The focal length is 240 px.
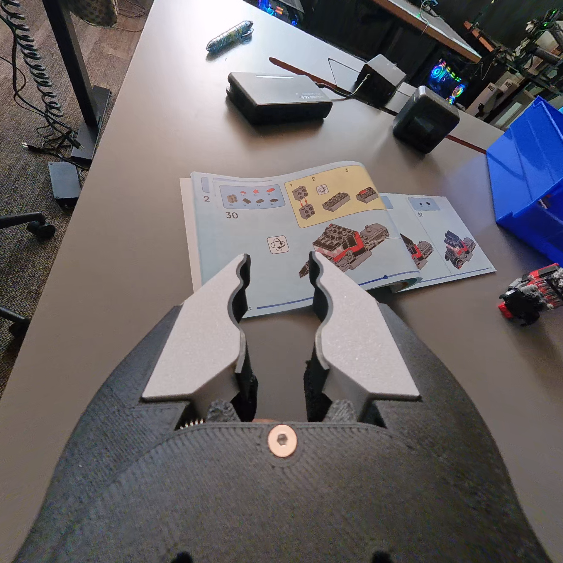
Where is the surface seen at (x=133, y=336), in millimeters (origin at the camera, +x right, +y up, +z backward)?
(-85, -31, -135)

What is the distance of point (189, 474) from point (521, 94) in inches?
193.14

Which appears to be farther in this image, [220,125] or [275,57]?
[275,57]

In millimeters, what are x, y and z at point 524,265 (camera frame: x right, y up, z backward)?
(354, 23, -345)

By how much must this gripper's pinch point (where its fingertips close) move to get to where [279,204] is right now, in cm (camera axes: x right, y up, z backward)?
(-0.2, 5.4, -6.1)

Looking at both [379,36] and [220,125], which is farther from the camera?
[379,36]

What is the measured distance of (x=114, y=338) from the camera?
13.1 cm

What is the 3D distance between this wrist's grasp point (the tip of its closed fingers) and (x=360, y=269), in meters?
0.072

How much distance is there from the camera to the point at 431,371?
0.069 m

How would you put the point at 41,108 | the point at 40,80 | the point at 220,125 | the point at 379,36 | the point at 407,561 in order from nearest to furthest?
the point at 407,561
the point at 220,125
the point at 40,80
the point at 41,108
the point at 379,36

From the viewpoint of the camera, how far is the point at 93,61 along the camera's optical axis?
1.373 meters

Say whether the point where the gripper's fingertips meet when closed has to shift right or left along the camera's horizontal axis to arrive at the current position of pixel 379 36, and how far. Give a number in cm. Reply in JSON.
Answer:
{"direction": "right", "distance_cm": 93.1}

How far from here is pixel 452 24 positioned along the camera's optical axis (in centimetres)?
285.0

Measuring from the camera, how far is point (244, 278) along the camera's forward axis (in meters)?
0.123

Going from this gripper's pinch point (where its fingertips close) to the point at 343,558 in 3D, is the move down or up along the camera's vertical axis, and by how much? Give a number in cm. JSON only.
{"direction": "down", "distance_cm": 5.9}

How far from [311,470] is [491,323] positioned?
30.8cm

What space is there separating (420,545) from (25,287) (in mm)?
1158

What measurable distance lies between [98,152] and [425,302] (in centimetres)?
31.0

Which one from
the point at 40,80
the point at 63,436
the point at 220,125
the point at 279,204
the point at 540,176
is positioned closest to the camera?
the point at 63,436

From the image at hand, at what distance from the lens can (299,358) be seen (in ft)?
0.538

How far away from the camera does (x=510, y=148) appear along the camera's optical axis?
17.28 inches

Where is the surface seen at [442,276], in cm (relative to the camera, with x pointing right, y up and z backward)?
(17.9, 0.5, -26.1)

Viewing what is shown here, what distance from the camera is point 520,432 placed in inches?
8.07

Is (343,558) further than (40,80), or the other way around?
(40,80)

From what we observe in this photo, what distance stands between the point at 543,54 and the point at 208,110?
13.729 feet

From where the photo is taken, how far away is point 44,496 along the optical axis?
9.7 centimetres

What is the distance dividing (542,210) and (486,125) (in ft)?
1.524
